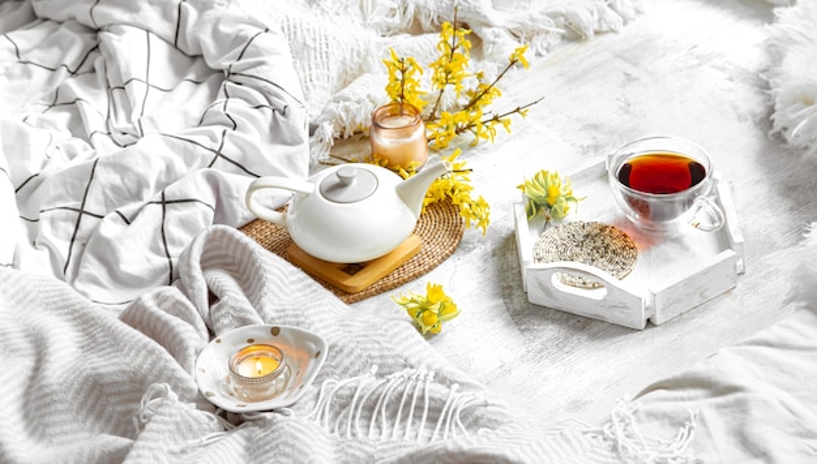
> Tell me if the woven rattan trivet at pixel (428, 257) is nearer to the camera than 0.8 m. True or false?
False.
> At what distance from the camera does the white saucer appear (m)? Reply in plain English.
Maybe 1.77 m.
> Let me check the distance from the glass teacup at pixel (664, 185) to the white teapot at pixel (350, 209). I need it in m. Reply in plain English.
roughly 0.37 m
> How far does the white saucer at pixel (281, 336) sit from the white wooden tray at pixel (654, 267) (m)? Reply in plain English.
Close to 0.43 m.
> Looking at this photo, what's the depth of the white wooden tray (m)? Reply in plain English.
Estimated at 1.86 m.
